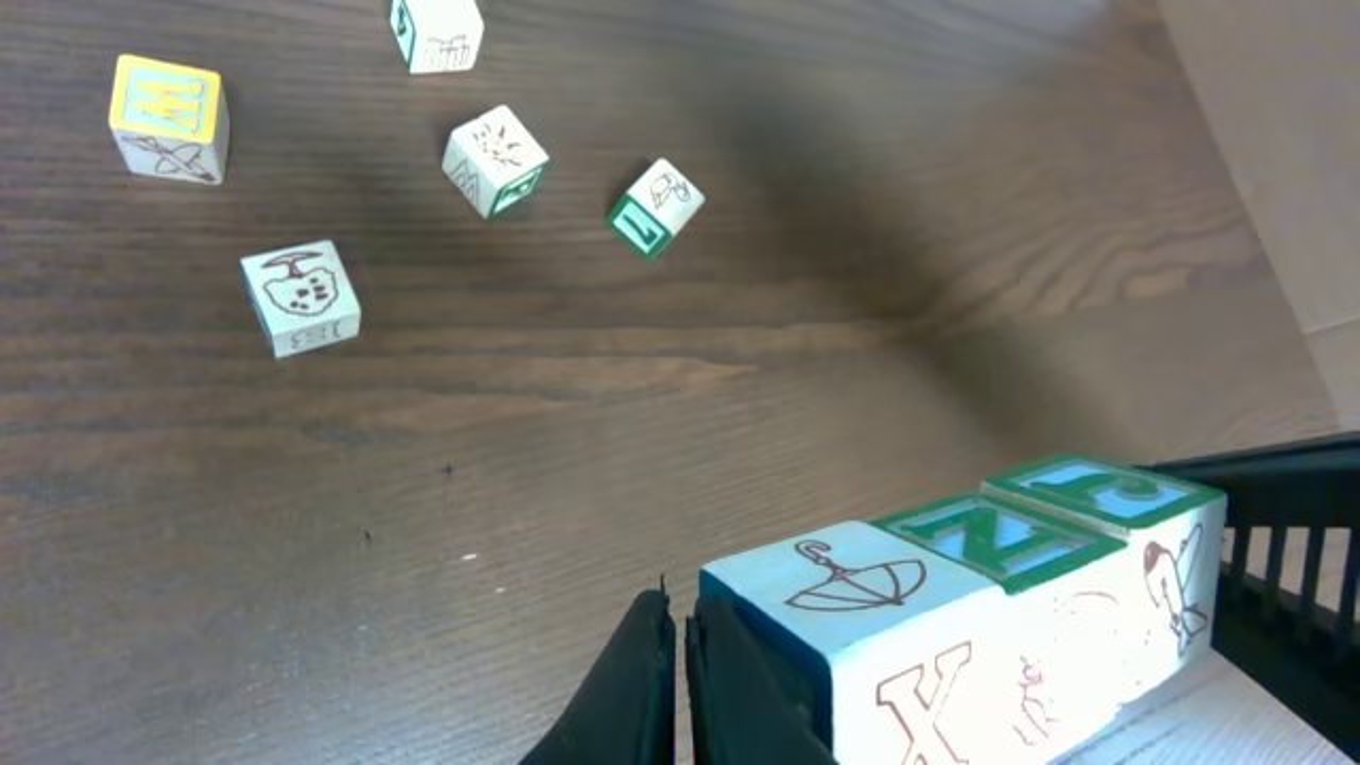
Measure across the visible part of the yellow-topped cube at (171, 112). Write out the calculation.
Actual span ≈ 4.0 cm
Edges: (162, 176), (178, 65)
Span in pixels = √((178 − 162)² + (176 − 65)²) = 112 px
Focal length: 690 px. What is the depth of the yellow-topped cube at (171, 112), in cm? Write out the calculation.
Depth = focal length × actual span / span in pixels = 690 × 4.0 / 112 = 24.6 cm
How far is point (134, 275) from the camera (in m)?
0.244
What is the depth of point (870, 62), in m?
0.470
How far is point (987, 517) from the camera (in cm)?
11.1
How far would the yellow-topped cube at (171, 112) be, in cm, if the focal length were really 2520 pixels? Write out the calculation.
Depth = focal length × actual span / span in pixels = 2520 × 4.0 / 112 = 90.0 cm
